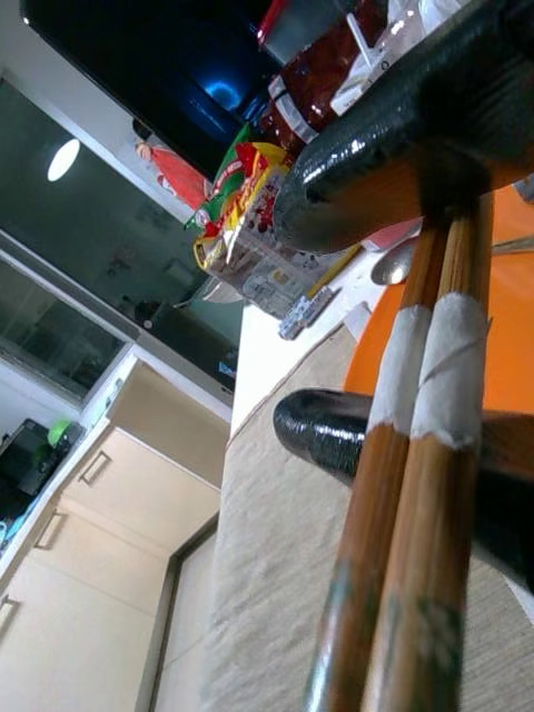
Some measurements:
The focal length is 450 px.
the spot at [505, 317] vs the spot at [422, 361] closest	The spot at [422, 361]
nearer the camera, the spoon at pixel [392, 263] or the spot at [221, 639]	The spot at [221, 639]
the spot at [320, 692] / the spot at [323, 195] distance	68 millimetres
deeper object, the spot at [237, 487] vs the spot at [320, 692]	The spot at [237, 487]
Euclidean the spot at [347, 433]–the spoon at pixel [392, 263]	289 millimetres
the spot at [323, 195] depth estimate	74 millimetres
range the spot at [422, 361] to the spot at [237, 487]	319 millimetres
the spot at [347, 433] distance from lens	70 millimetres
